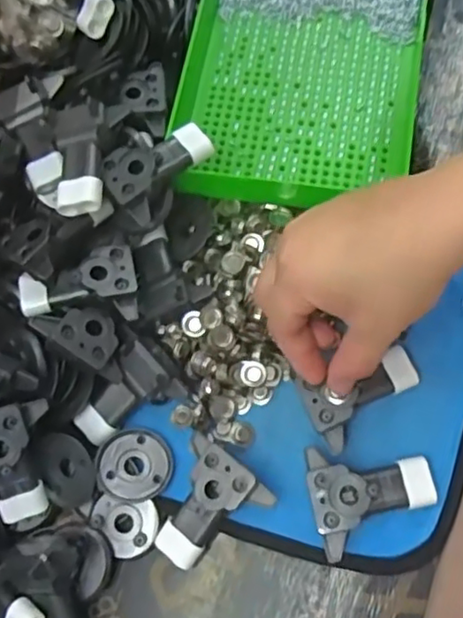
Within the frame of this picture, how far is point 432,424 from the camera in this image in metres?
0.342

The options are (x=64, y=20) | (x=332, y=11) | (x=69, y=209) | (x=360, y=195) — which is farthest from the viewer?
(x=332, y=11)

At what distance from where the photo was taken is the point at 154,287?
38.2cm

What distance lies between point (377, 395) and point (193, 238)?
14.9 centimetres

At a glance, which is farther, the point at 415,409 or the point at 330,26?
the point at 330,26

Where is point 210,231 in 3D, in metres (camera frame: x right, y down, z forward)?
(-0.013, -0.049, 0.399)

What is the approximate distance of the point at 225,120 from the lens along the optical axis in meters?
0.415

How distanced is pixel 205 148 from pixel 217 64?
0.100 meters

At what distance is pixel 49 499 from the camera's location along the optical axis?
0.368 meters

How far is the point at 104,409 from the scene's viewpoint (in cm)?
37.3

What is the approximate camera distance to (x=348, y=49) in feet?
1.375

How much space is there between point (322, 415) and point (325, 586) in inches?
3.59

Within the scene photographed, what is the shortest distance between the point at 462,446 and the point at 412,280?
11.9 centimetres

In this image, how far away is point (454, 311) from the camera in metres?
0.357

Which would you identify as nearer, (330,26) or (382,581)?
(382,581)

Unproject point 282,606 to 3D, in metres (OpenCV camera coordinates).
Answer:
(0.028, 0.160, 0.338)

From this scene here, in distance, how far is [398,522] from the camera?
1.091 feet

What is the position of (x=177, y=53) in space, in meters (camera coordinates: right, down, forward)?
(-0.037, -0.174, 0.430)

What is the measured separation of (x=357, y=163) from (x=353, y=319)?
141 millimetres

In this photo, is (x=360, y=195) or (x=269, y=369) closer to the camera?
(x=360, y=195)

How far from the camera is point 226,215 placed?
0.405 meters

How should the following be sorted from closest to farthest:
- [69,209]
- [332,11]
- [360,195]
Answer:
1. [360,195]
2. [69,209]
3. [332,11]

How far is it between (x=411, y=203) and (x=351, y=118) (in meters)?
0.145
